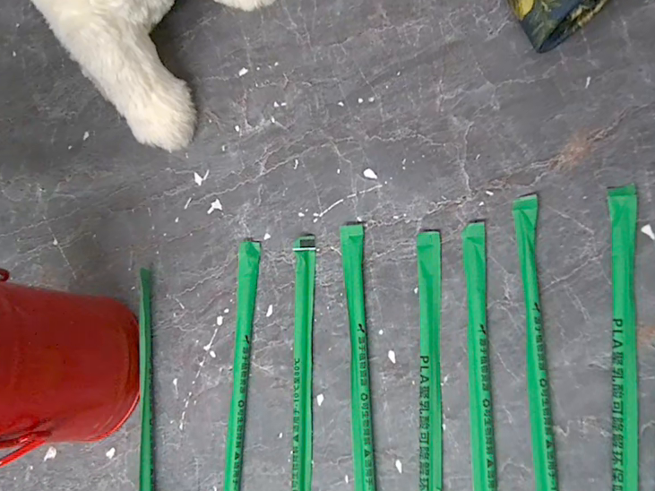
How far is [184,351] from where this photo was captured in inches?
15.95

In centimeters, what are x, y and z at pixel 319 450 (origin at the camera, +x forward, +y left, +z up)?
(35.4, 0.3, -11.2)

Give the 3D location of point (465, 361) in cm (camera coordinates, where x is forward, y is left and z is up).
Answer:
(32.8, -7.8, -6.0)

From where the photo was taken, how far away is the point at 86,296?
1.359 ft

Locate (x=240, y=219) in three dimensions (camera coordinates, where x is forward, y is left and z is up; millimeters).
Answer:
(406, 55, 16)

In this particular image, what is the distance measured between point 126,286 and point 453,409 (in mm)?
241

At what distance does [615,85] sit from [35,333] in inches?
13.50

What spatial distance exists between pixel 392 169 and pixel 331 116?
56 millimetres

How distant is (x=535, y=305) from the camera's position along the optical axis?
31.5cm

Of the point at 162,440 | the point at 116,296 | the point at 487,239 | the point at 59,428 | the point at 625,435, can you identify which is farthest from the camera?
the point at 116,296

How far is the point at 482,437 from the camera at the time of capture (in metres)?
0.313

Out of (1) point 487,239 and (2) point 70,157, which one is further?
(2) point 70,157

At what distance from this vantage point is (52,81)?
0.502 metres

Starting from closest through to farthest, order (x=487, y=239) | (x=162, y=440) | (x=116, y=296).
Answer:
(x=487, y=239) < (x=162, y=440) < (x=116, y=296)

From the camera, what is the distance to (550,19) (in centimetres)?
32.5

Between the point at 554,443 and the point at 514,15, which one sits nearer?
the point at 554,443

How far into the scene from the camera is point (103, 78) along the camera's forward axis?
0.400 m

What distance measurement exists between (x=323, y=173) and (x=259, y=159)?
0.049 metres

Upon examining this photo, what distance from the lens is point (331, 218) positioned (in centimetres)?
37.8

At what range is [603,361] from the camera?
299mm

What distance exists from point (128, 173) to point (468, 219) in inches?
9.91

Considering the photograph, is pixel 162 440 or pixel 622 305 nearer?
pixel 622 305

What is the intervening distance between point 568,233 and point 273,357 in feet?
0.617
